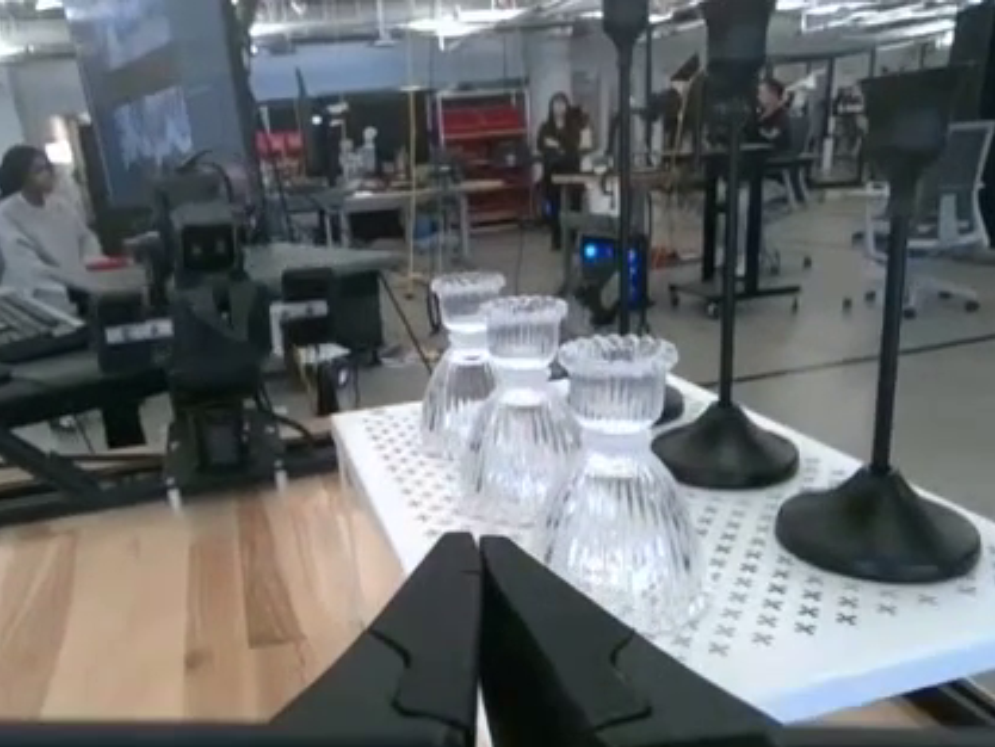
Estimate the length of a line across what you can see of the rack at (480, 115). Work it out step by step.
Actual size ≈ 77.2 cm
Opposite edges: (479, 92), (492, 222)
Apparent size = √((492 - 479)² + (222 - 92)²) = 131 px
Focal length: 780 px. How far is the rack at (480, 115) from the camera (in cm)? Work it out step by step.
Depth = focal length · actual size / apparent size = 780 · 77.2 / 131 = 459.7 cm
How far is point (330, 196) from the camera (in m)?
4.343
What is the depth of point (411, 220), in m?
4.784
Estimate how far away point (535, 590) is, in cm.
8.6
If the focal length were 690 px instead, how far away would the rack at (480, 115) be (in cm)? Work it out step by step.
Depth = focal length · actual size / apparent size = 690 · 77.2 / 131 = 406.6 cm
